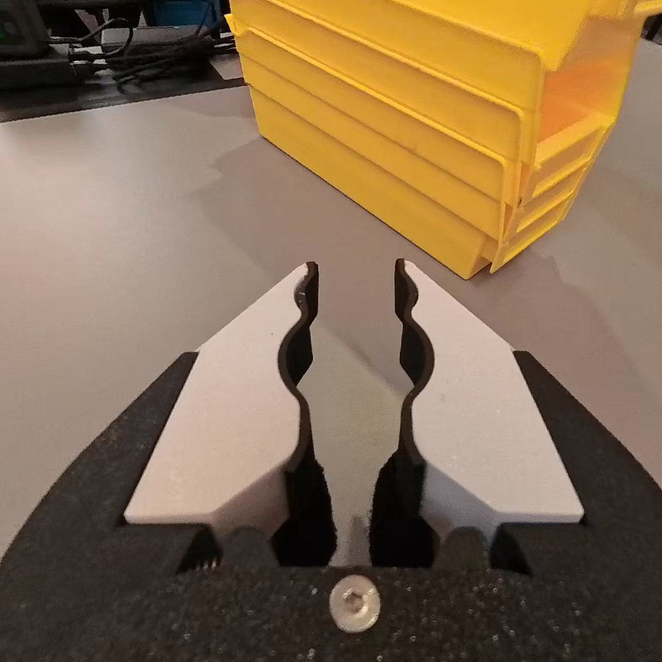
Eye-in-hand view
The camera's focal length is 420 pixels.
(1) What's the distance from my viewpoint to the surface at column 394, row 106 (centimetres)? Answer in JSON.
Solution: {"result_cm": 24.7}
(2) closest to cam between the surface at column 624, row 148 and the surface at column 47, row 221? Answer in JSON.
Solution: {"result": "surface at column 47, row 221"}
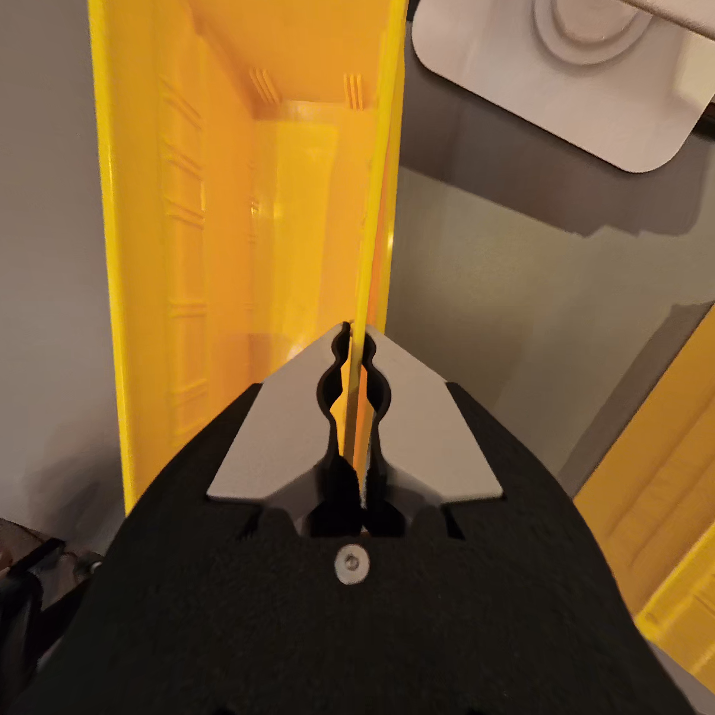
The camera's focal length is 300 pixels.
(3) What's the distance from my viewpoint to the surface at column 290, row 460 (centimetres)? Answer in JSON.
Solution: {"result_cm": 7.1}
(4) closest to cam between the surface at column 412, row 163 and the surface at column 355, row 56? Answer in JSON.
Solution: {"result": "surface at column 355, row 56"}
